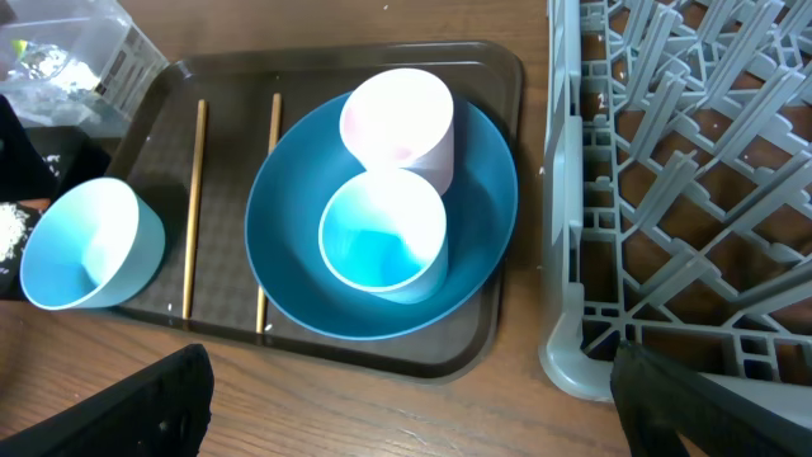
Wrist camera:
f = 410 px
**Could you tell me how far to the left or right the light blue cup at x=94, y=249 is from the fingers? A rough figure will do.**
30 centimetres left.

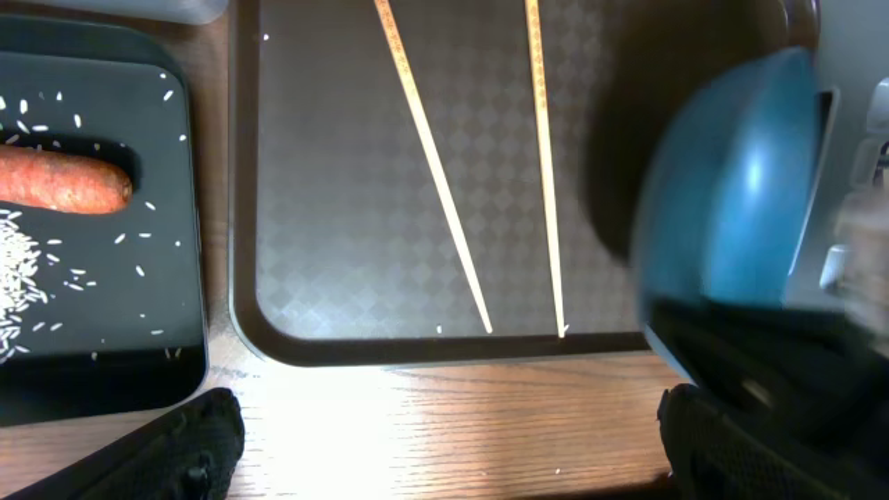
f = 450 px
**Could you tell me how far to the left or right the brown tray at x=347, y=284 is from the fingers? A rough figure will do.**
6 centimetres left.

